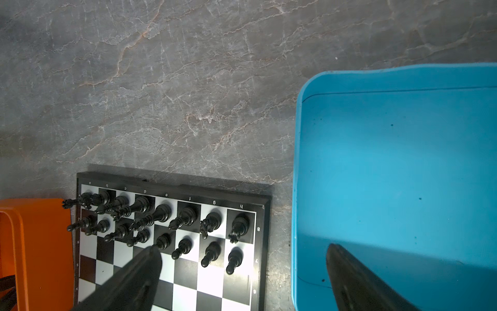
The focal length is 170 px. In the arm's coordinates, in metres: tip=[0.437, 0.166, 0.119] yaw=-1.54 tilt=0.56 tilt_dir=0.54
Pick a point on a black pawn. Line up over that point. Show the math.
Black pawn: at (235, 257)
Going straight down, the gripper lands at: (266, 208)
Error right in the image ≈ -0.031 m
Error up in the image ≈ -0.049 m
Image right, in the arm's axes = (cos(yaw), sin(yaw)) = (cos(-1.54), sin(-1.54)) = (0.031, -1.000)
Image up, in the arm's axes = (-sin(yaw), cos(yaw)) = (1.000, 0.031)
Move = error right × image right + error up × image up = -0.031 × (0.031, -1.000) + (-0.049) × (1.000, 0.031) = (-0.050, 0.029) m
Target = tip + move = (0.437, 0.166) + (-0.050, 0.029) = (0.387, 0.195) m
Distance to move = √((-0.050)² + 0.029²) = 0.058 m
Already lined up (within 0.02 m)? 0.058 ≥ 0.02, so no
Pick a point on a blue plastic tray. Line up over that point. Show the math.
Blue plastic tray: at (396, 167)
Going straight down, the gripper lands at: (266, 208)
Error right in the image ≈ 0.119 m
Error up in the image ≈ 0.040 m
Image right, in the arm's axes = (cos(yaw), sin(yaw)) = (cos(-1.54), sin(-1.54)) = (0.031, -1.000)
Image up, in the arm's axes = (-sin(yaw), cos(yaw)) = (1.000, 0.031)
Move = error right × image right + error up × image up = 0.119 × (0.031, -1.000) + 0.040 × (1.000, 0.031) = (0.044, -0.118) m
Target = tip + move = (0.437, 0.166) + (0.044, -0.118) = (0.481, 0.048) m
Distance to move = √(0.044² + (-0.118)²) = 0.126 m
Already lined up (within 0.02 m)? 0.126 ≥ 0.02, so no
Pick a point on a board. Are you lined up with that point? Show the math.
Board: at (194, 287)
Going straight down, the gripper lands at: (266, 208)
Error right in the image ≈ -0.084 m
Error up in the image ≈ -0.093 m
Image right, in the arm's axes = (cos(yaw), sin(yaw)) = (cos(-1.54), sin(-1.54)) = (0.031, -1.000)
Image up, in the arm's axes = (-sin(yaw), cos(yaw)) = (1.000, 0.031)
Move = error right × image right + error up × image up = -0.084 × (0.031, -1.000) + (-0.093) × (1.000, 0.031) = (-0.096, 0.081) m
Target = tip + move = (0.437, 0.166) + (-0.096, 0.081) = (0.341, 0.247) m
Distance to move = √((-0.096)² + 0.081²) = 0.126 m
Lined up (within 0.02 m)? 0.126 ≥ 0.02, so no
